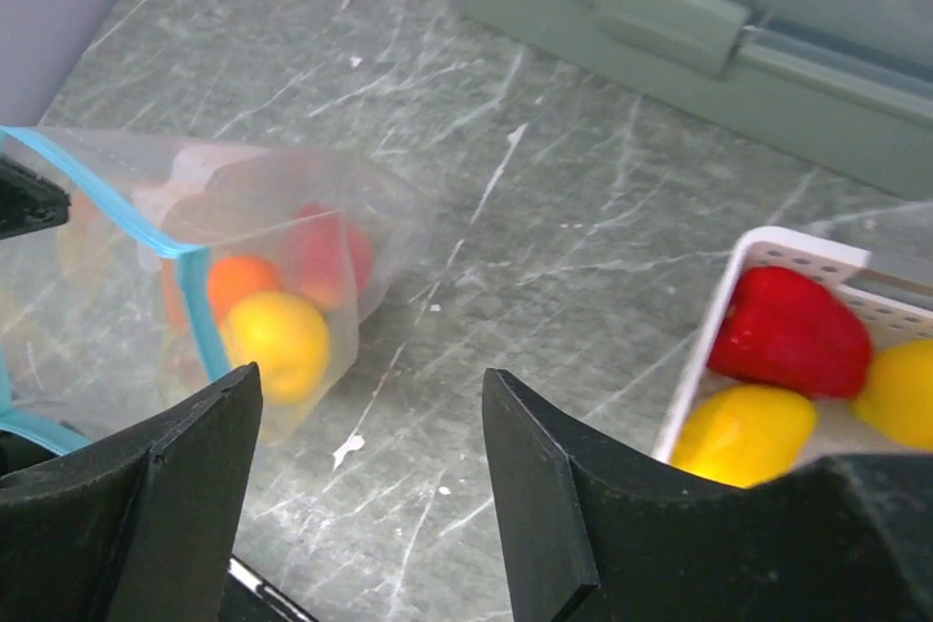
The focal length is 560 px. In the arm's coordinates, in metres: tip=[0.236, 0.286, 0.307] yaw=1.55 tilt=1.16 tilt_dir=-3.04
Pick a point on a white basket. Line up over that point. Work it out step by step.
White basket: pixel (842, 266)
Spot straight below the gripper: (497, 434)
Error right in the picture: about 0.209 m
Error up in the picture: about 0.085 m
Picture right, in the arm's axes = (cos(yaw), sin(yaw)) = (cos(1.55), sin(1.55)) = (0.021, 1.000)
Picture up, in the arm's axes = (-sin(yaw), cos(yaw)) = (-1.000, 0.021)
Move = error right * picture right + error up * picture up = 0.209 * (0.021, 1.000) + 0.085 * (-1.000, 0.021) = (-0.081, 0.211) m
Goal = tip + move = (0.236, 0.286) + (-0.081, 0.211) = (0.155, 0.497) m
Length of the move = sqrt((-0.081)^2 + 0.211^2) = 0.226 m
Lined up before moving (within 0.02 m)? 0.226 >= 0.02, so no
